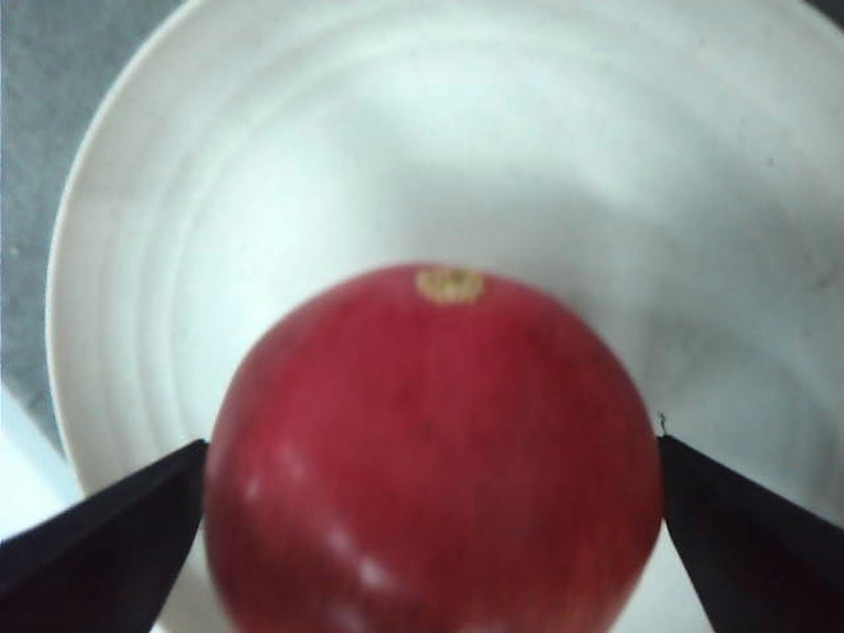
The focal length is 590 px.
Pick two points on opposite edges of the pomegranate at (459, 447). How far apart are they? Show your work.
True size ≈ 7.1 cm
Edge pixels: (210, 447), (657, 447)
Size in the image = 657 − 210 = 447 px
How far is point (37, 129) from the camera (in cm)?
16.6
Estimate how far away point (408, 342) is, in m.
0.08
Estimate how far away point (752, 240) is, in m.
0.11
